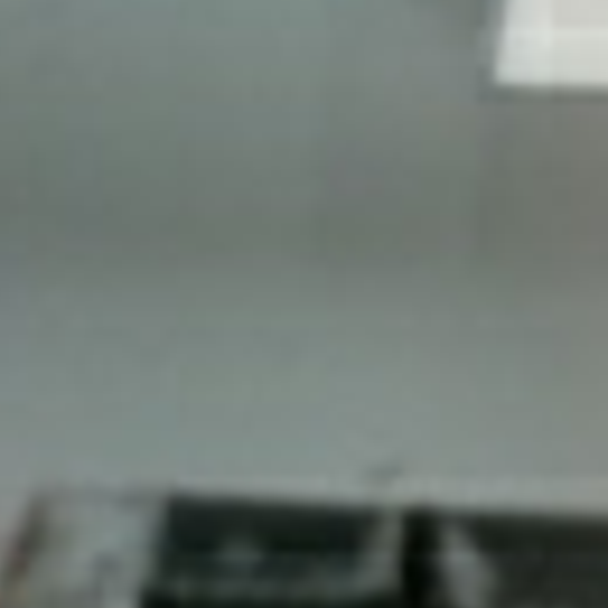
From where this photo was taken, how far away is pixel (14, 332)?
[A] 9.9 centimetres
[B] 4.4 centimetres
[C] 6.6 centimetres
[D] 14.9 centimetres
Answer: D
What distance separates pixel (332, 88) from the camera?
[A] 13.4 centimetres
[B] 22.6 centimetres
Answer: A
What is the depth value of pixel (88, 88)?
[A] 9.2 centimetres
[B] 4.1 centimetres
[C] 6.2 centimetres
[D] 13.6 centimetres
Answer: D
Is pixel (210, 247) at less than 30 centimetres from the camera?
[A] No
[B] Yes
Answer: B
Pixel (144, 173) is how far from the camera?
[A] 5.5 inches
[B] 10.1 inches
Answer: A
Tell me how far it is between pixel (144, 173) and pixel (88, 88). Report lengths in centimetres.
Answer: 1.0 centimetres
